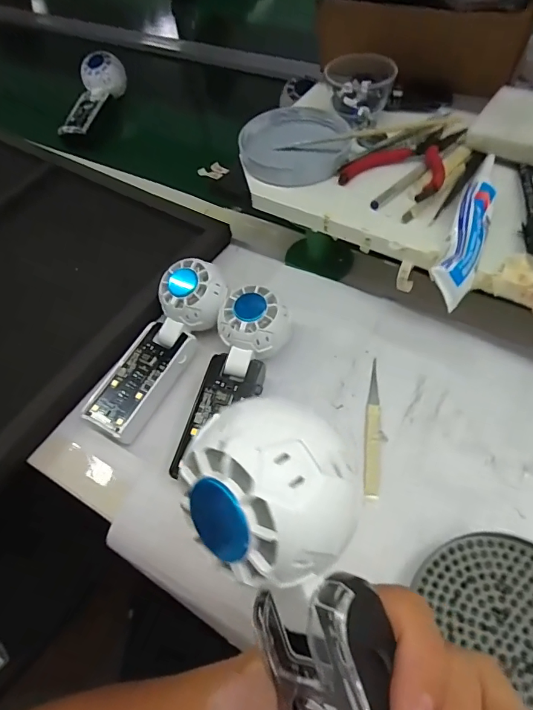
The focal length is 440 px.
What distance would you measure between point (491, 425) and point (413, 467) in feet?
0.234

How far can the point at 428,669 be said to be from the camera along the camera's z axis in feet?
0.456

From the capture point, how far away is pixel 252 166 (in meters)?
0.392

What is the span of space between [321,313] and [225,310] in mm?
99

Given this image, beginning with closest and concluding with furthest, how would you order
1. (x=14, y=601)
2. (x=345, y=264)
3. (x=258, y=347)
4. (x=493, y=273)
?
(x=493, y=273) < (x=258, y=347) < (x=345, y=264) < (x=14, y=601)

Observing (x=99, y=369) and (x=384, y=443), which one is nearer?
(x=384, y=443)

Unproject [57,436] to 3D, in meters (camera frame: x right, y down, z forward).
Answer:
(-0.181, 0.070, 0.379)

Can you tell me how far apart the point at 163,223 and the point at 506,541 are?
447 mm

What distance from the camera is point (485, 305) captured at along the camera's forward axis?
0.402 m

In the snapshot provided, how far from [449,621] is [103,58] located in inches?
32.42

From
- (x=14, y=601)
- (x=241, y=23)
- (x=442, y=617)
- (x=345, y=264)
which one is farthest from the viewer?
(x=241, y=23)

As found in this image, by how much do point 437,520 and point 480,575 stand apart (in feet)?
0.132

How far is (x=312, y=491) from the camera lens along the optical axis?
0.432 ft

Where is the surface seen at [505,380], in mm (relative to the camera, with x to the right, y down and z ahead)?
(195, 20, 359)

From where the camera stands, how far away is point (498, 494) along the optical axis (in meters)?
0.316

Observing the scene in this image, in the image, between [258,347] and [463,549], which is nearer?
[463,549]

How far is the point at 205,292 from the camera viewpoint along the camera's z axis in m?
0.378

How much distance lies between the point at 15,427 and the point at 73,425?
4.4cm

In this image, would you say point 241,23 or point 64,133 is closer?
point 64,133

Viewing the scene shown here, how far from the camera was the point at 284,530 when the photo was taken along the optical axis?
0.127m

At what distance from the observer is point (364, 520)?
1.010 feet

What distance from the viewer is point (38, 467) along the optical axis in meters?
0.371

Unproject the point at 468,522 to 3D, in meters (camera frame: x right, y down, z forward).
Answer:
(0.141, 0.117, 0.307)
